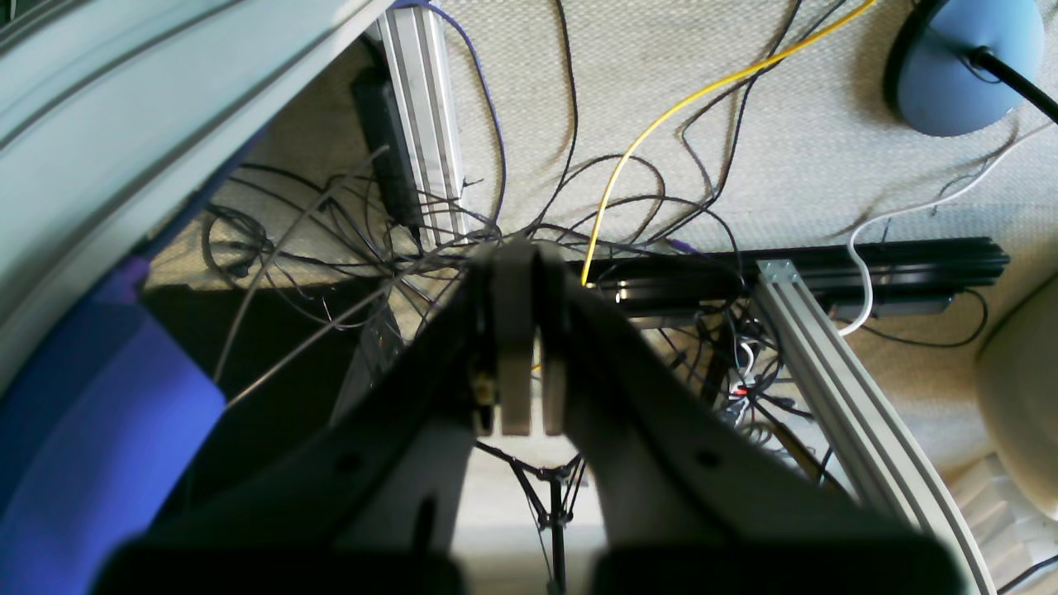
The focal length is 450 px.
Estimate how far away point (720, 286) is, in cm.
71.4
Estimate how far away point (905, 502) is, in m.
0.423
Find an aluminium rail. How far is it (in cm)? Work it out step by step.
Location: (834, 380)
Edge pixels: (836, 455), (897, 414)
Size in the image = √((897 - 836)² + (455 - 414)²) = 73 px
True size ≈ 7.9 cm
Distance from the camera = focal length × true size / size in the image = 450 × 7.9 / 73 = 48.7 cm
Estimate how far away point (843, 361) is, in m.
0.553
